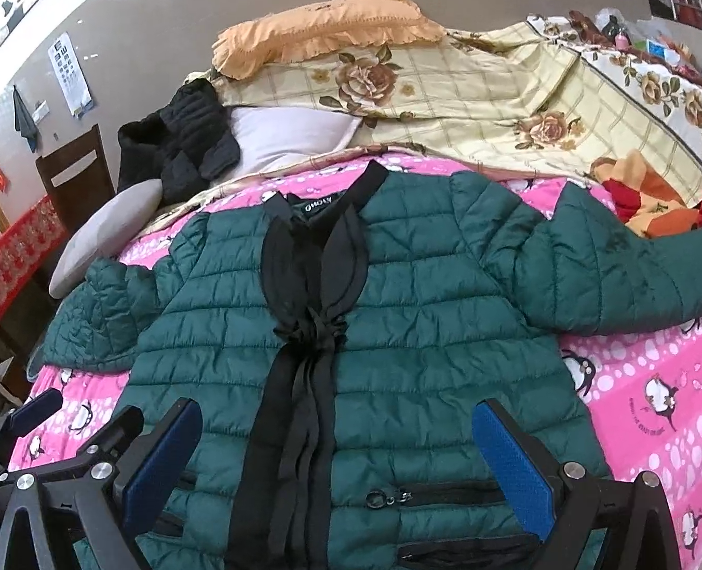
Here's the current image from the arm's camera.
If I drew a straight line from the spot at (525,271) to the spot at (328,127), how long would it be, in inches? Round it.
~29 in
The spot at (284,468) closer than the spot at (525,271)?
yes
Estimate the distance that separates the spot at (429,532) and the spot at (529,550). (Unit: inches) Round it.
~3 in
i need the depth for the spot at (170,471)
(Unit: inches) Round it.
~3 in
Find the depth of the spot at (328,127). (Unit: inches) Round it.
~32 in
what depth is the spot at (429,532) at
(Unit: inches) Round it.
~6 in
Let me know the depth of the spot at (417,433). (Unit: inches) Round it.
~8 in
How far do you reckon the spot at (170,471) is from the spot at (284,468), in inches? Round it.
~6 in
